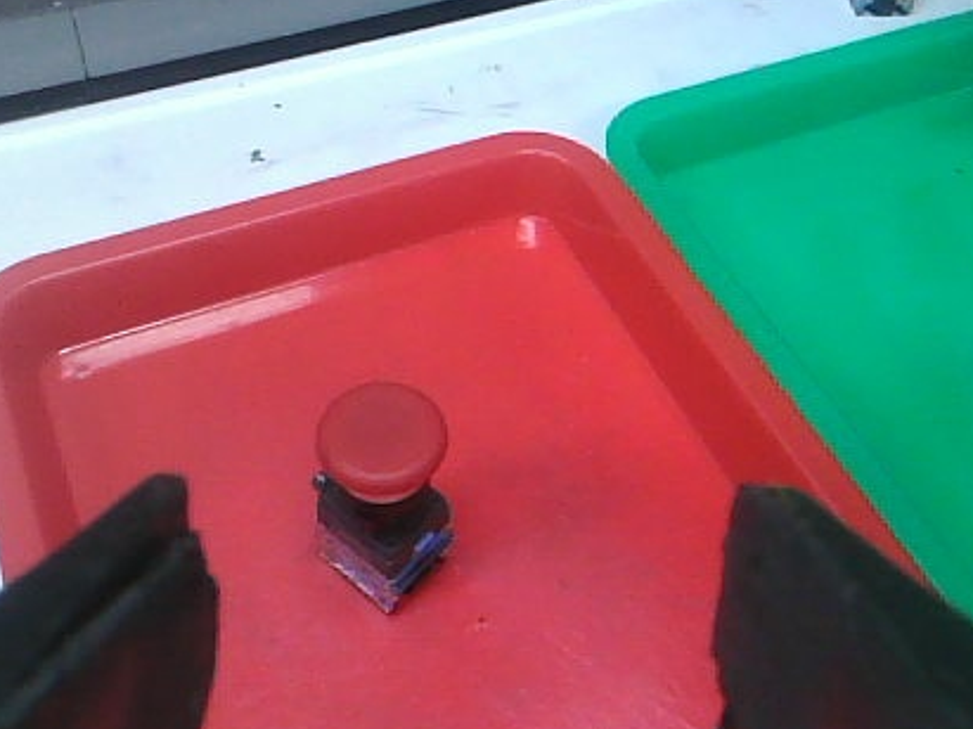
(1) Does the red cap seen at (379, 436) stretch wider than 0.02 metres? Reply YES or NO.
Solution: YES.
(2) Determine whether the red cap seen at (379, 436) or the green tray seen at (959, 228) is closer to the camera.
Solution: The red cap.
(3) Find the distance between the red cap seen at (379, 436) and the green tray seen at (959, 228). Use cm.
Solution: 30.9 centimetres.
